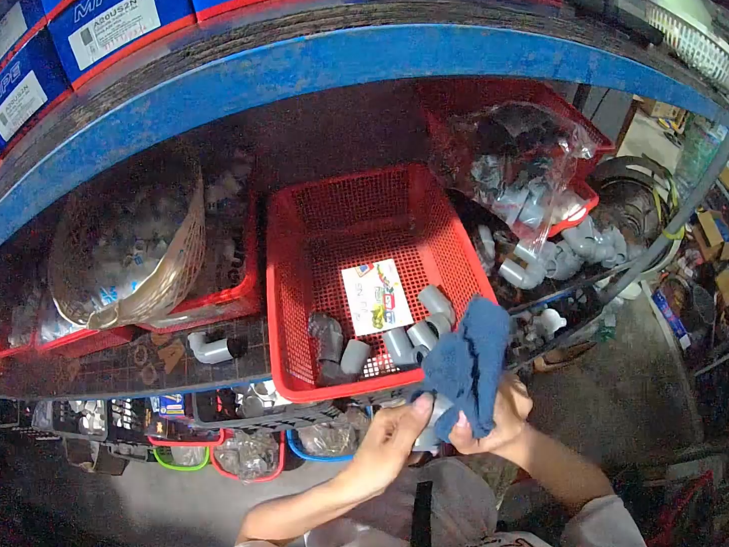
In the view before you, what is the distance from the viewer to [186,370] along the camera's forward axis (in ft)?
1.426

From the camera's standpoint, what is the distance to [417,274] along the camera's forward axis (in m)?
0.502

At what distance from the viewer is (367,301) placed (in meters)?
0.479

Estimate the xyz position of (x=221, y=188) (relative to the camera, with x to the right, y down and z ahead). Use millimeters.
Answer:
(-235, -138, 452)

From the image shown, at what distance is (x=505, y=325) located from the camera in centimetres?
20.6

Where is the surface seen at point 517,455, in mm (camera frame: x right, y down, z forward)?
(146, 176, 231)

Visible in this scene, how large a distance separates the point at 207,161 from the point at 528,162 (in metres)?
0.491

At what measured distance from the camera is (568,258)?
0.464m

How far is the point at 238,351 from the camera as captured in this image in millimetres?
444

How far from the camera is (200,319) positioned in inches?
18.04

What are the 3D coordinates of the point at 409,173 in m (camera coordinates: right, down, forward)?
(0.083, -0.183, 0.542)

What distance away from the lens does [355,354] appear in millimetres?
409

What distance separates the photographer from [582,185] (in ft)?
1.624

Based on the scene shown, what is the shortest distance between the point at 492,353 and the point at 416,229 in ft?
1.216
